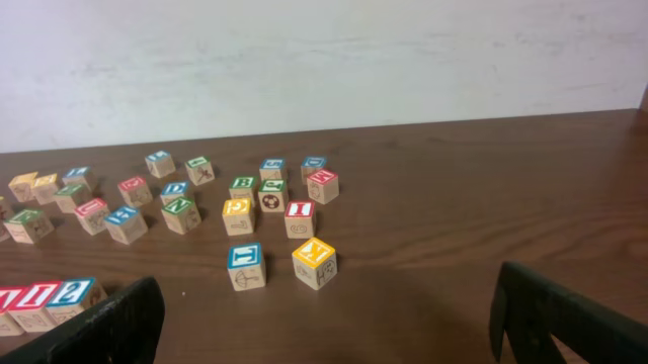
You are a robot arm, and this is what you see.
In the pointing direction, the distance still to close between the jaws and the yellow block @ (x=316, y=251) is 0.18 m.
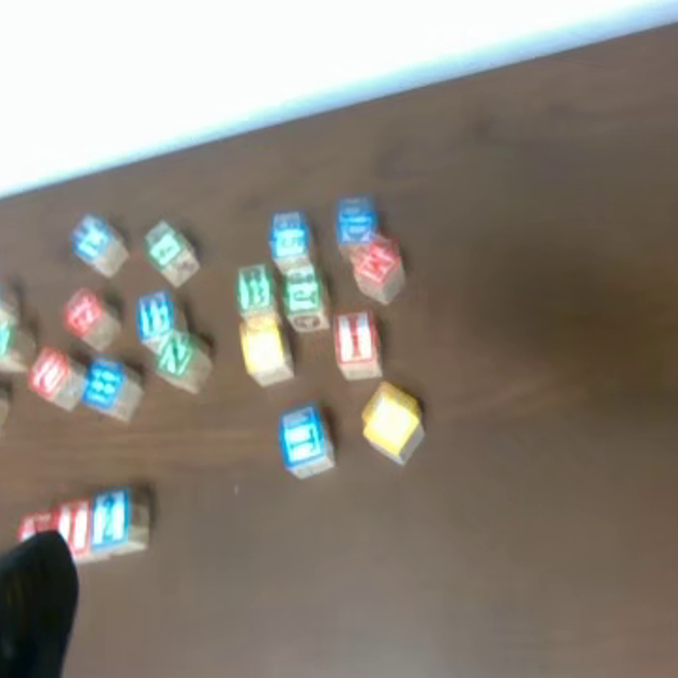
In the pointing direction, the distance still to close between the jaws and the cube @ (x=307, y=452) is 0.29 m.
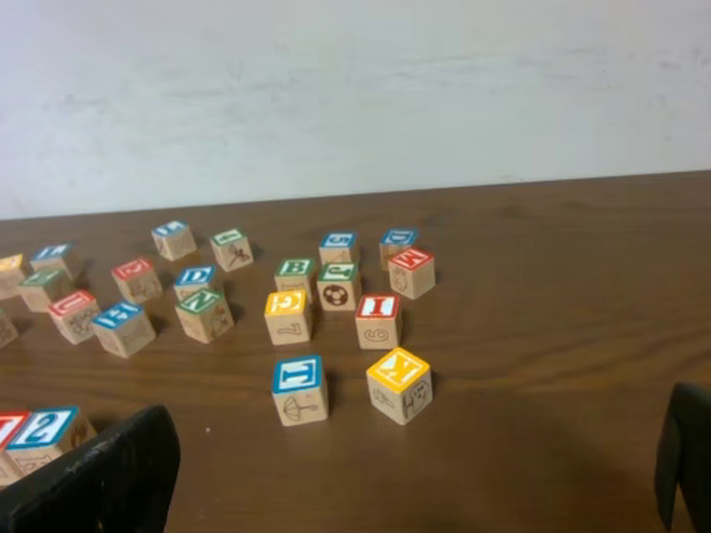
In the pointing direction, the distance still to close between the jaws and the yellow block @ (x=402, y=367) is 0.18 m.
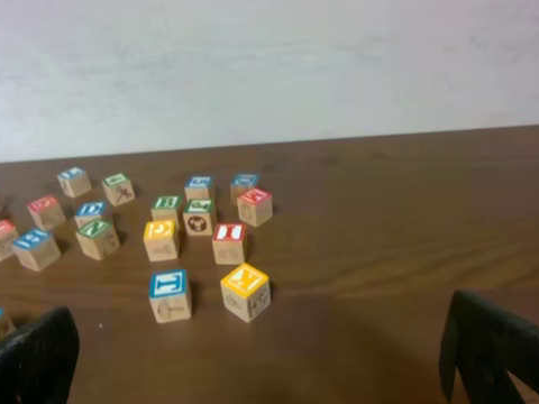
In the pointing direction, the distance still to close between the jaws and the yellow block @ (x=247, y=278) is 0.18 m.
